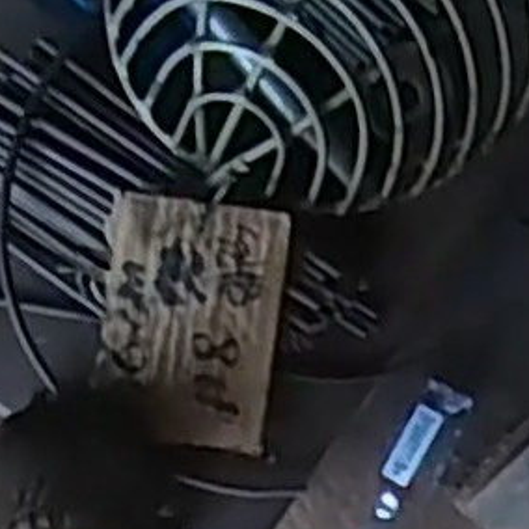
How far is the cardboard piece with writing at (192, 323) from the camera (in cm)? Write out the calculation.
Edge pixels: (204, 202), (171, 444)
True size ≈ 11.9 cm
Apparent size = √((204 − 171)² + (444 − 202)²) = 244 px
Focal length ≈ 1280 px
Depth = focal length × true size / apparent size = 1280 × 11.9 / 244 = 62.4 cm
